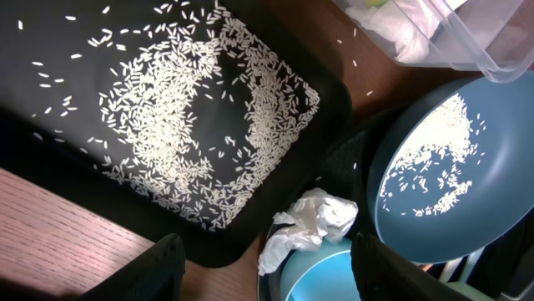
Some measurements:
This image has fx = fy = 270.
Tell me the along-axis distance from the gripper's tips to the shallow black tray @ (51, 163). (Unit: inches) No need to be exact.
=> 4 inches.
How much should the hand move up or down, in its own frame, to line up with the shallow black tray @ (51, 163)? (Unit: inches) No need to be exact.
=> Down: 1 inch.
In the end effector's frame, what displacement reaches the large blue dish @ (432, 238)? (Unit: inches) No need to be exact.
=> Move 7 inches to the right, 6 inches down and 6 inches forward.
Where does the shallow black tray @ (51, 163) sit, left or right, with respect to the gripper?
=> Left.
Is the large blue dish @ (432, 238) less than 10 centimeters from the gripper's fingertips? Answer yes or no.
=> No.
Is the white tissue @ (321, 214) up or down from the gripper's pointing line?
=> For pointing at the white tissue @ (321, 214), the required vertical shift in gripper coordinates is down.
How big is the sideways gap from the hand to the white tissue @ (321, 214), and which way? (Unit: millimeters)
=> Right: 48 millimeters.
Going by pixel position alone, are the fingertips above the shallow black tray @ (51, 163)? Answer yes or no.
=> No.
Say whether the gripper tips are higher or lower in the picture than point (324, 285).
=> The gripper tips are higher in the picture.
